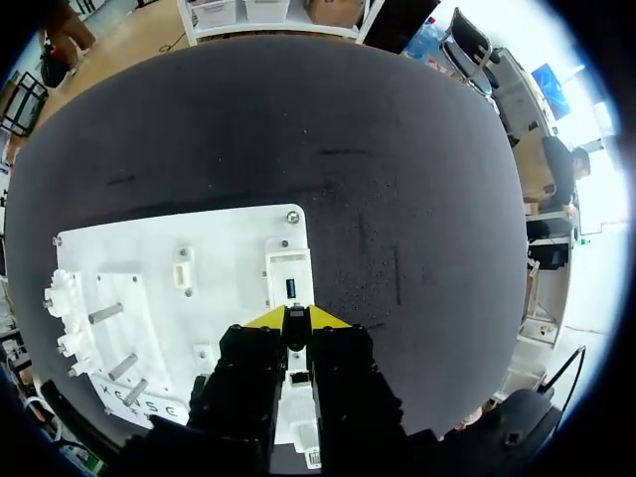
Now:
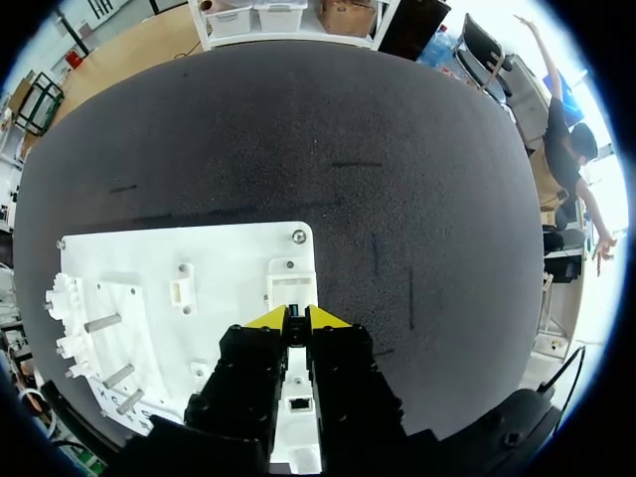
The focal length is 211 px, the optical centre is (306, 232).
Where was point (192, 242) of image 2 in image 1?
[192, 227]
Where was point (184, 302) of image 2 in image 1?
[186, 285]
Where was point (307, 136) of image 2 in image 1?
[298, 126]
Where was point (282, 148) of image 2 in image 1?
[275, 137]
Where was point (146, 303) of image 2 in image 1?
[148, 290]
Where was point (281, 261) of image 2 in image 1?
[277, 241]
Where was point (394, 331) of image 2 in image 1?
[382, 306]
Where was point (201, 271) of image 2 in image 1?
[201, 254]
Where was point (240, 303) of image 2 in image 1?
[240, 281]
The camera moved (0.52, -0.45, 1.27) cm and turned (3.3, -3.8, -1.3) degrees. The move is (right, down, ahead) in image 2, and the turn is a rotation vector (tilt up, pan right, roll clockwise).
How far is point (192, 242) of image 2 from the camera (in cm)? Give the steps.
In image 1: (192, 227)
Lens distortion: too large to triangulate
Estimated depth ≈ 13.6 cm
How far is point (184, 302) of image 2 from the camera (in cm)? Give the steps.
In image 1: (186, 285)
Lens distortion: too large to triangulate
Estimated depth ≈ 12.0 cm
